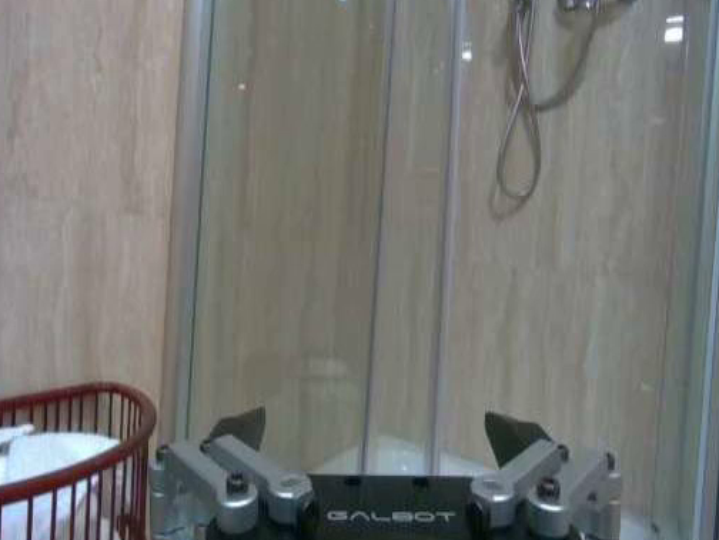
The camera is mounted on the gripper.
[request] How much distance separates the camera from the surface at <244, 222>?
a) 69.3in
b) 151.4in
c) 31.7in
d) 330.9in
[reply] c
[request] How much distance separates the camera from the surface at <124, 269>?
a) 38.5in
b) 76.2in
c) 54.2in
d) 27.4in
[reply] d
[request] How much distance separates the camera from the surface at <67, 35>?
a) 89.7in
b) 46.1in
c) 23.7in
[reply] c
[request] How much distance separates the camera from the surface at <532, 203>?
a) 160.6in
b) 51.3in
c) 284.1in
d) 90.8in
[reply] b
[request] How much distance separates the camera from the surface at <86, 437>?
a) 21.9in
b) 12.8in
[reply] a
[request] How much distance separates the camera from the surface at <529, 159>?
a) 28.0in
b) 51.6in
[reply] b
